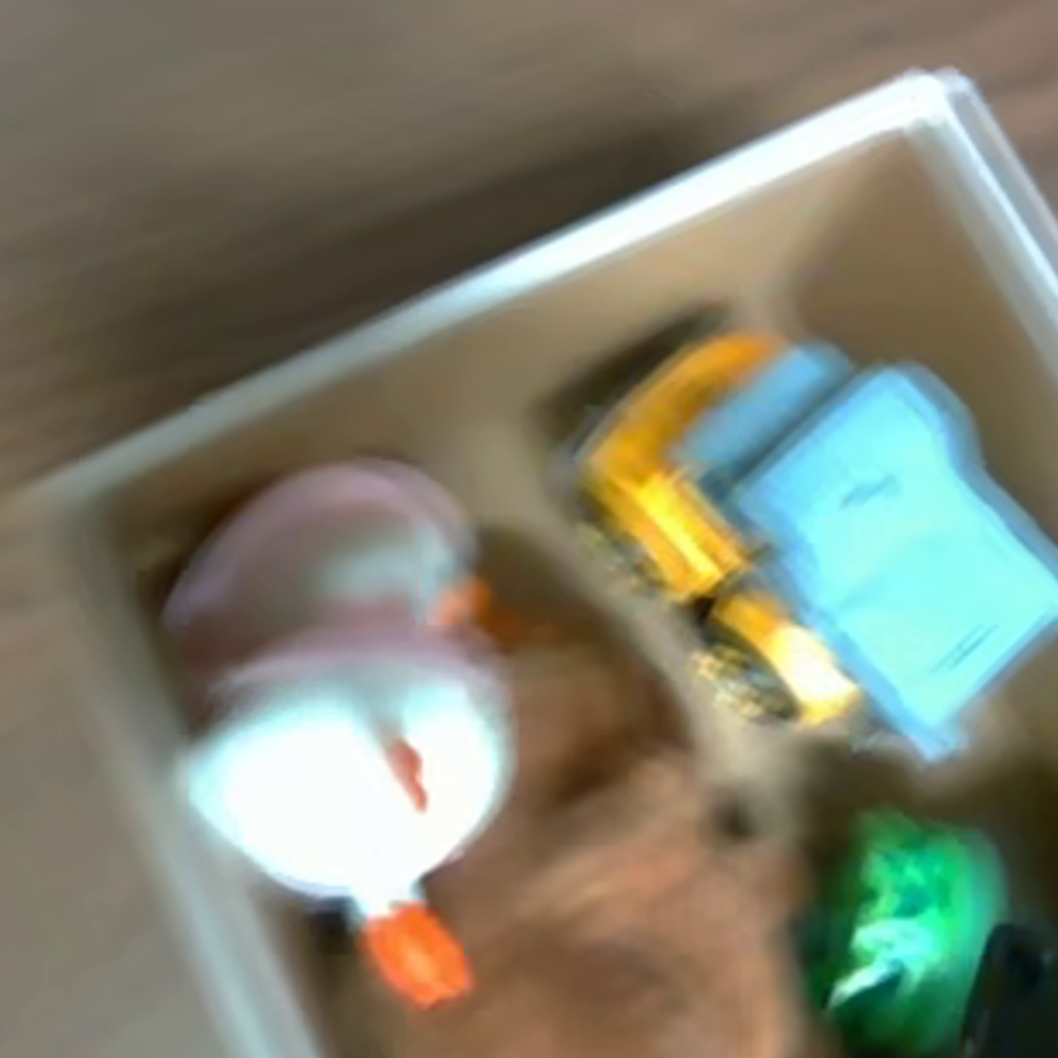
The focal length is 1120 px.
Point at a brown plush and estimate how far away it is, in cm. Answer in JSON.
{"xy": [620, 1045], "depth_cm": 20.7}
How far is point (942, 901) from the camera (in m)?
0.257
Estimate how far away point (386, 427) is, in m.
0.256
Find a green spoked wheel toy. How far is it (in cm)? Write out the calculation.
Pixel: (901, 925)
Opposite edges: (858, 1055), (937, 824)
Apparent size = √((937 − 858)² + (1055 − 824)²) = 244 px
True size ≈ 5.7 cm
Distance = focal length × true size / apparent size = 1120 × 5.7 / 244 = 26.2 cm
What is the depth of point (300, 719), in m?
0.192
